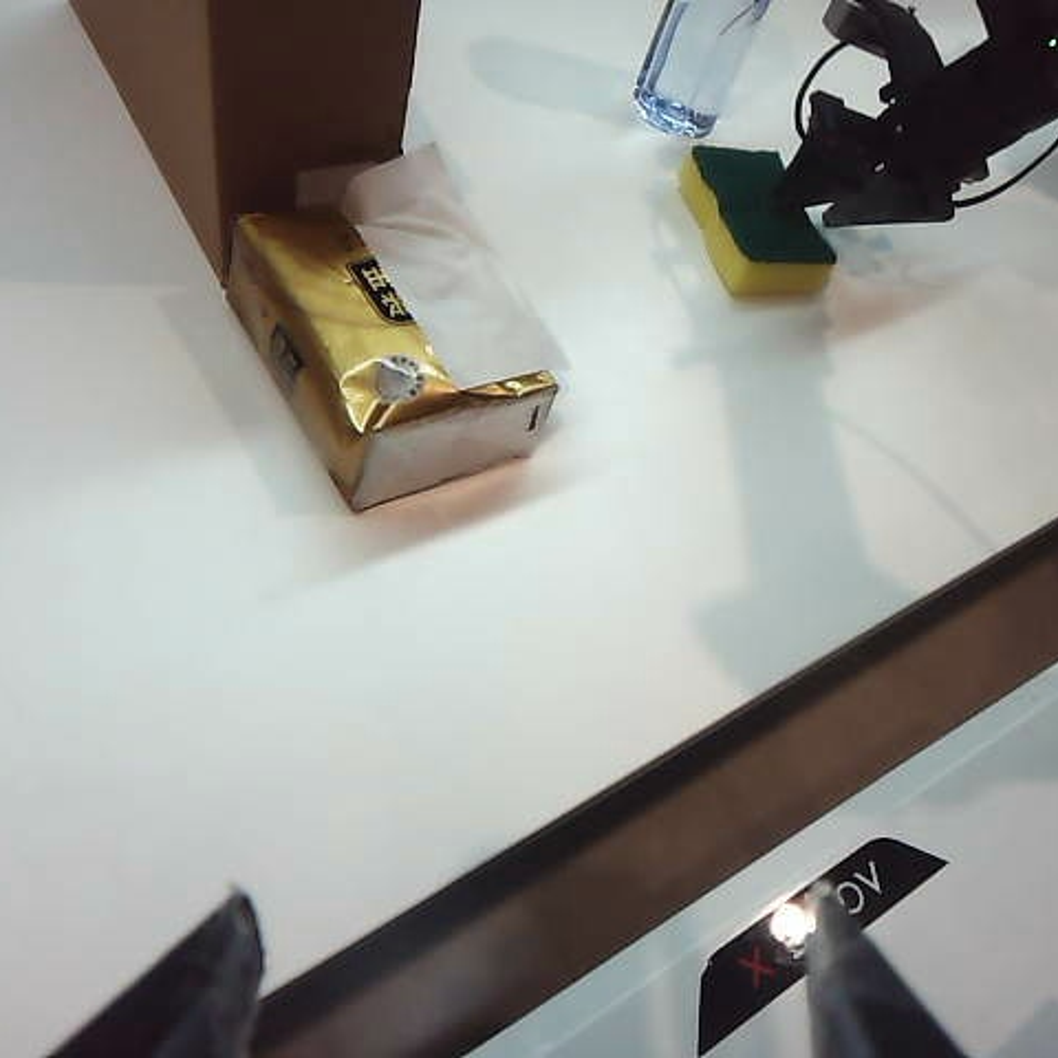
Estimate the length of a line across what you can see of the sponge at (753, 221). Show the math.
True span ≈ 11.0 cm
Edge pixels: (713, 147), (792, 292)
Span in the image = √((792 − 713)² + (292 − 147)²) = 165 px
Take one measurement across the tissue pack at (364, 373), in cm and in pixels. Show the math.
True span ≈ 15.1 cm
Edge pixels: (229, 271), (485, 466)
Span in the image = √((485 − 229)² + (466 − 271)²) = 322 px
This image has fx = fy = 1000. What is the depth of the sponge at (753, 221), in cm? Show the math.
Depth = focal length × true span / span in the image = 1000 × 11.0 / 165 = 66.7 cm
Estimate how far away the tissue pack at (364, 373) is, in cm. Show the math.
Depth = focal length × true span / span in the image = 1000 × 15.1 / 322 = 46.9 cm
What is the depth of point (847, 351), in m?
0.64
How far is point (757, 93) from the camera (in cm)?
76.6
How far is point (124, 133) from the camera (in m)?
0.54
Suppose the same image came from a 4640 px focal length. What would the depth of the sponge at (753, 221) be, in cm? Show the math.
Depth = focal length × true span / span in the image = 4640 × 11.0 / 165 = 309.3 cm
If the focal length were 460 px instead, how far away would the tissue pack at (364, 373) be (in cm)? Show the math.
Depth = focal length × true span / span in the image = 460 × 15.1 / 322 = 21.6 cm
